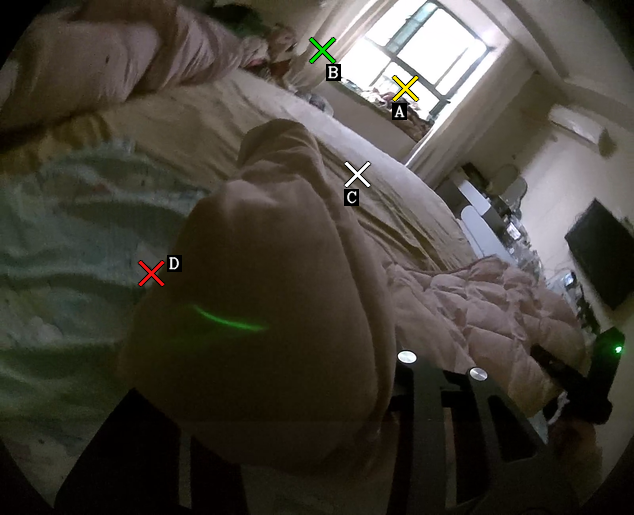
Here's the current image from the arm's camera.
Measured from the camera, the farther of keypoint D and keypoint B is keypoint B.
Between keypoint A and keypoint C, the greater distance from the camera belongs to keypoint A.
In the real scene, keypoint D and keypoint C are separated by 67 centimetres, point to point.
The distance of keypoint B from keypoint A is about 140 centimetres.
